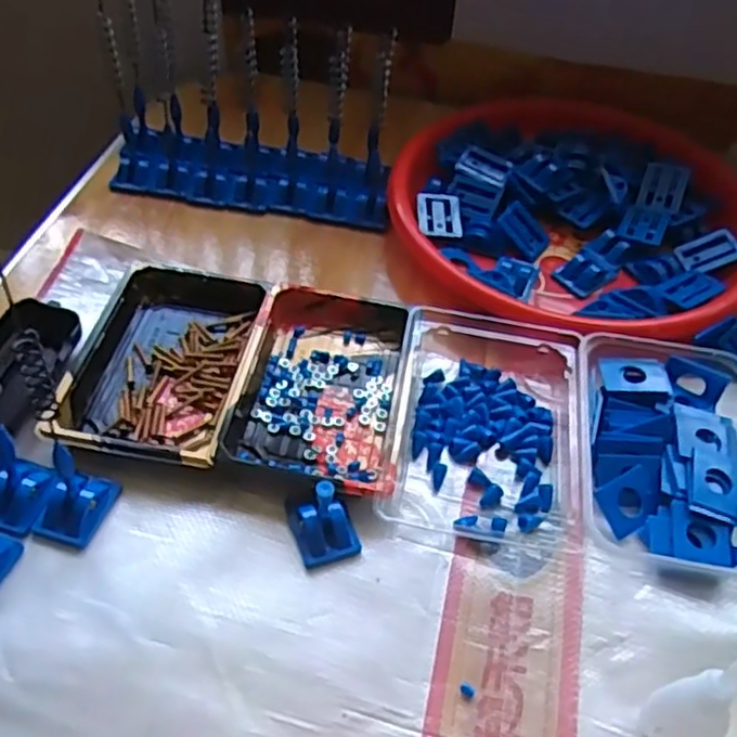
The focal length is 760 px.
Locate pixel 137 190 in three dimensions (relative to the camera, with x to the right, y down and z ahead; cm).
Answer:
(-20.0, -15.4, 65.3)

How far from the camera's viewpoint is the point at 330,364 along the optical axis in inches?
20.75

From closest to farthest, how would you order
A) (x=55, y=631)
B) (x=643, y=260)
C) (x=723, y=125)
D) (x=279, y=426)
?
(x=55, y=631) < (x=279, y=426) < (x=643, y=260) < (x=723, y=125)

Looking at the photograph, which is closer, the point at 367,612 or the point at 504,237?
the point at 367,612

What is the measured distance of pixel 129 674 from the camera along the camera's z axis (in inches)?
14.96

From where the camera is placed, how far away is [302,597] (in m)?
0.41

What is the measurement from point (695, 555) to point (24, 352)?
435mm

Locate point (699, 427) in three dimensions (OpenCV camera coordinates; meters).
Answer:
(0.212, 0.038, 0.484)

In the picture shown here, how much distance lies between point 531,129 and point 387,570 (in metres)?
0.46

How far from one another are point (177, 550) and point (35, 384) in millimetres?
158

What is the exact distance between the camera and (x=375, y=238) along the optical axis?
0.62 m

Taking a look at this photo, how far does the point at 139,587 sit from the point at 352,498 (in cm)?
12.9

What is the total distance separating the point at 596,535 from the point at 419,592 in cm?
11.1

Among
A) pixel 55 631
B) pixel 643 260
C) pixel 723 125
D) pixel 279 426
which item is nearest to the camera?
pixel 55 631

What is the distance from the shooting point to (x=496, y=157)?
0.66 meters

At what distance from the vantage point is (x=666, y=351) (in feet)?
1.70

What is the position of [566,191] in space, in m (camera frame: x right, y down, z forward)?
(0.171, -0.153, 0.654)

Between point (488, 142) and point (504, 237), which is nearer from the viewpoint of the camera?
point (504, 237)

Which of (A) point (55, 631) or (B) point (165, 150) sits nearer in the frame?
(A) point (55, 631)

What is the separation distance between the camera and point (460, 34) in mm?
747

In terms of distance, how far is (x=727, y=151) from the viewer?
66.3 cm

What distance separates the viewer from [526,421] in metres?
0.50

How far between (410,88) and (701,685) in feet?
2.13
